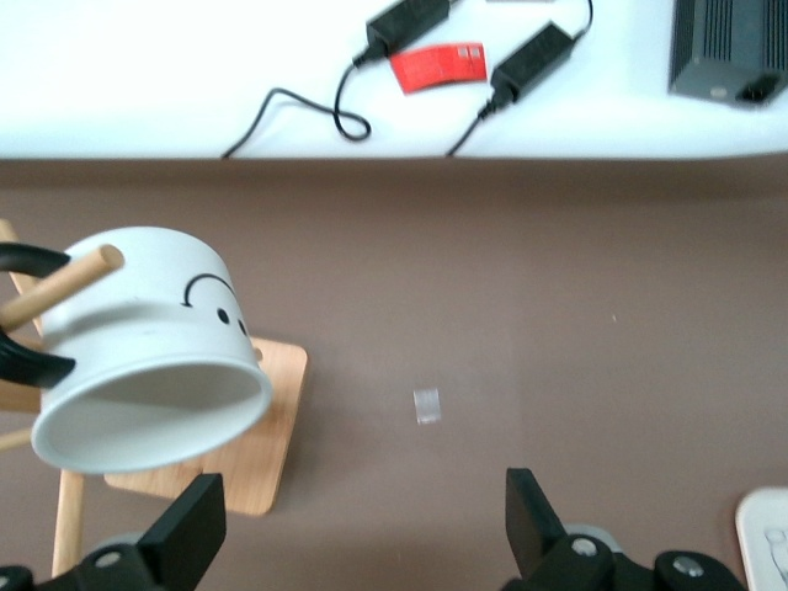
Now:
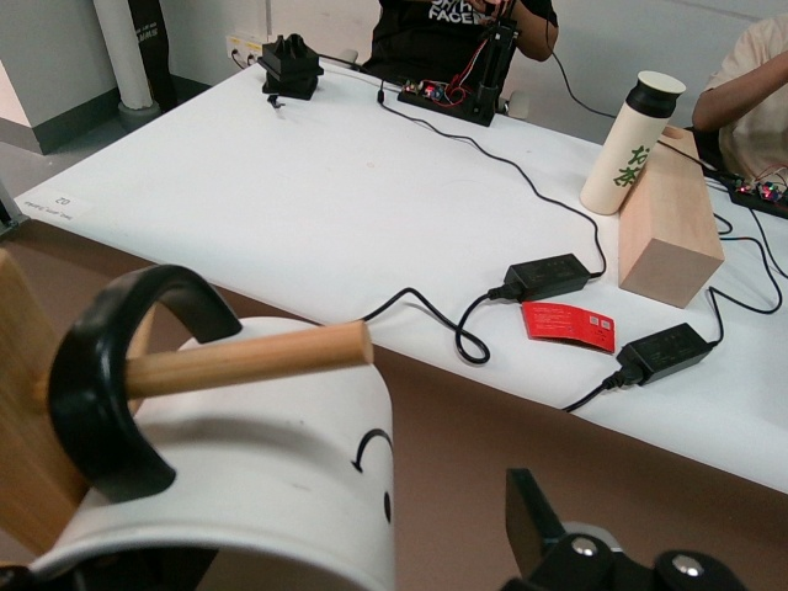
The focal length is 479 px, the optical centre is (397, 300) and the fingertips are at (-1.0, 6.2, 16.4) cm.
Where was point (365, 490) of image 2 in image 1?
[198, 316]
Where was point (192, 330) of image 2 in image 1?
[33, 274]
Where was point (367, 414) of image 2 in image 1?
[185, 269]
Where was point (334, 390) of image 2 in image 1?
[151, 267]
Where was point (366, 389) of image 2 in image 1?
[178, 254]
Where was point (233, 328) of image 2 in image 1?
[62, 259]
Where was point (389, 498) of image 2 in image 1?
[225, 311]
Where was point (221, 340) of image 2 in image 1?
[52, 274]
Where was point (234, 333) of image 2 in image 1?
[63, 263]
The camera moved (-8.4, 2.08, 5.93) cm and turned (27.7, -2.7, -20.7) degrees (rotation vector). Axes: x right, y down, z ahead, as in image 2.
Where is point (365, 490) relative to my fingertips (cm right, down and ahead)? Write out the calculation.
Same point in image 1: (198, 316)
Lens distortion: small
With the camera's turn undone = (198, 316) rotated by (-27.7, 2.7, 20.7) degrees = (169, 483)
Parallax in x = 169 - 365 = -196 px
Pixels from centre = 169 - 397 = -228 px
Depth = (focal length × move right - pixels from centre × move ahead) / parallax = (479 × (-8.4) - (-228) × 5.93) / (-196) = (-4023.6 - (-1352.04)) / (-196) = -2671.56 / (-196) = 13.6 cm
Right of the camera = (x - centre x) × depth / focal length = (365 - 397) × 13.6 / 479 = -0.9 cm
Down from the camera = (y - centre y) × depth / focal length = (490 - 300) × 13.6 / 479 = 5.4 cm
From the fingertips = (right, down, depth) - fingertips = (-0.9, 5.4, 13.6) - (-1.0, 6.2, 16.4) = (0.1, -0.8, -2.8) cm
Would the fingertips close on that exact spot? maybe
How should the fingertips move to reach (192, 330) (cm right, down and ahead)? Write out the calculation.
Same point in image 1: (33, 274)
Lens distortion: small
With the camera's turn undone = (33, 274) rotated by (-27.7, 2.7, 20.7) degrees = (49, 380)
Parallax in x = 49 - 192 = -143 px
Pixels from centre = 49 - 397 = -348 px
Depth = (focal length × move right - pixels from centre × move ahead) / parallax = (479 × (-8.4) - (-348) × 5.93) / (-143) = (-4023.6 - (-2063.64)) / (-143) = -1959.96 / (-143) = 13.7 cm
Right of the camera = (x - centre x) × depth / focal length = (192 - 397) × 13.7 / 479 = -5.9 cm
Down from the camera = (y - centre y) × depth / focal length = (330 - 300) × 13.7 / 479 = 0.9 cm
From the fingertips = (right, down, depth) - fingertips = (-5.9, 0.9, 13.7) - (-1.0, 6.2, 16.4) = (-4.9, -5.3, -2.7) cm
Would the fingertips close on that exact spot? no
